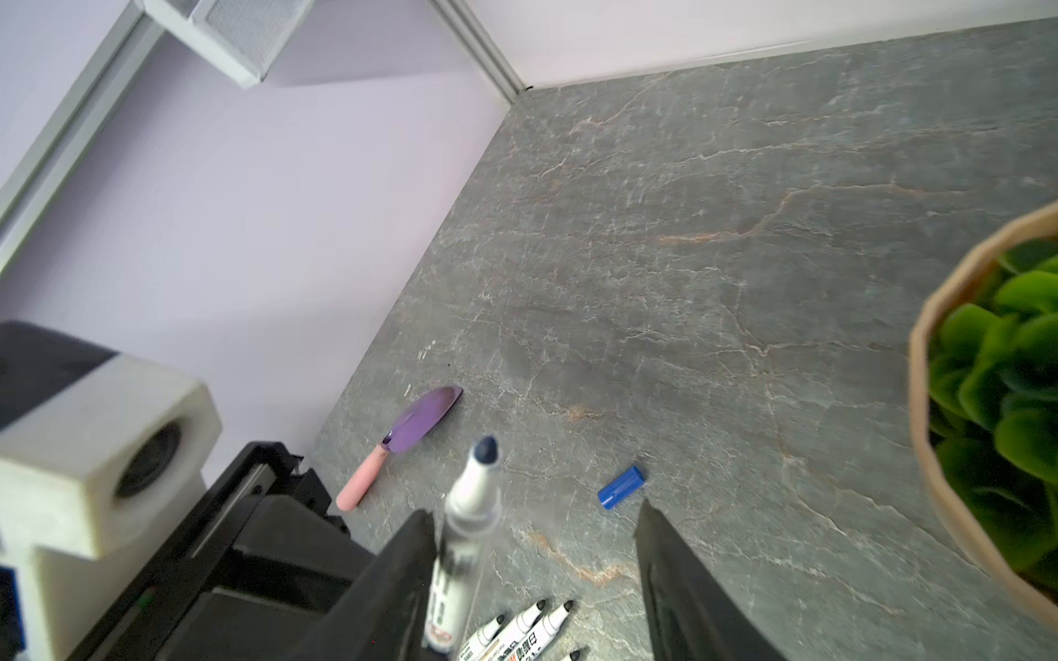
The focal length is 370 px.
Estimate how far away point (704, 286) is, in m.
0.301
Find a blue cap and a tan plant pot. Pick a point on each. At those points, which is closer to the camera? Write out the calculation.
Blue cap: at (615, 492), depth ≈ 26.9 cm
Tan plant pot: at (964, 278), depth ≈ 11.8 cm
Comparison: 11.8 < 26.9
Closer: tan plant pot
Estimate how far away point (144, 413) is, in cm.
8.7
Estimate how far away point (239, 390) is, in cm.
55.5
